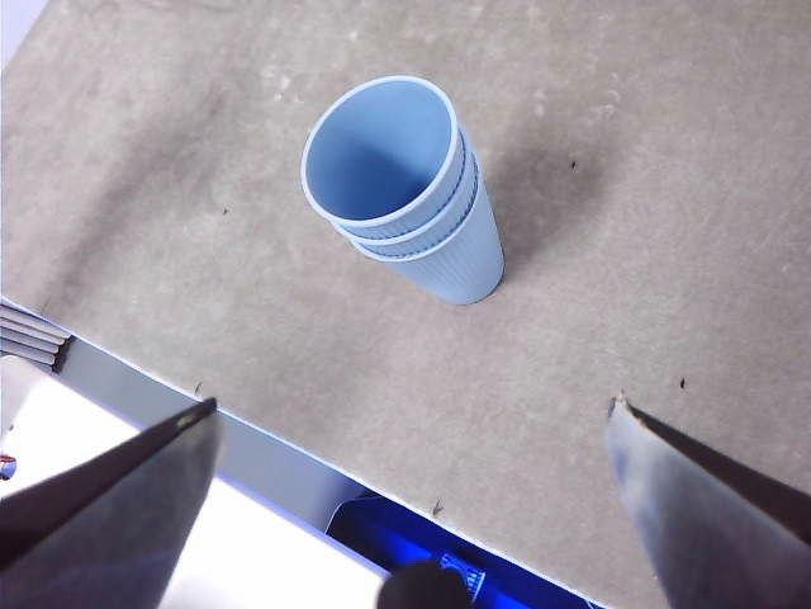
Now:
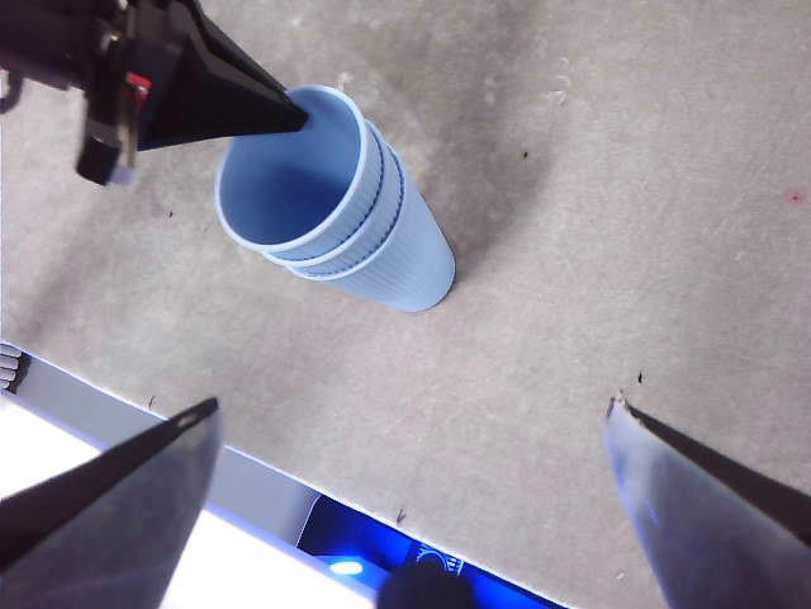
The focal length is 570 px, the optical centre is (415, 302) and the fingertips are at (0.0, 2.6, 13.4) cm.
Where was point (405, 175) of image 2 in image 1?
[479, 172]
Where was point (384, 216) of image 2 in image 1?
[459, 207]
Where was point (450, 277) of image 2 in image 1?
[498, 277]
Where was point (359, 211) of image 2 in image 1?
[439, 198]
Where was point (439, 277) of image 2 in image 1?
[489, 275]
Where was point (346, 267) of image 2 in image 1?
[414, 251]
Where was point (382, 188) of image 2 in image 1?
[461, 180]
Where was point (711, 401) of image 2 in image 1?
[753, 409]
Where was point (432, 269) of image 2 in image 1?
[485, 267]
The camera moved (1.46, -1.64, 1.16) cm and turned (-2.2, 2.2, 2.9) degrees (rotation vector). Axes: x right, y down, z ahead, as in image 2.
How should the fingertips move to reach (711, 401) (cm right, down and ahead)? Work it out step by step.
Match in image 1: (753, 409)
Lens distortion: small
Without the rotation = (753, 409) rotated by (2.2, -2.2, -2.9) degrees = (726, 368)
Disparity in y = 368 - 401 = -33 px
Pixels from centre = 368 - 302 = 66 px
Depth = (focal length · move down - pixels from centre · move ahead) / disparity = (570 · (-1.64) - 66 · 1.16) / (-33) = (-934.8 - 76.56) / (-33) = -1011.36 / (-33) = 30.6 cm
Right of the camera = (x - centre x) · depth / focal length = (711 - 415) · 30.6 / 570 = 15.9 cm
Down from the camera = (y - centre y) · depth / focal length = (401 - 302) · 30.6 / 570 = 5.3 cm
Offset = (right, down, depth) - fingertips = (15.9, 5.3, 30.6) - (0.0, 2.6, 13.4) = (15.9, 2.7, 17.2) cm
Between the fingers? no
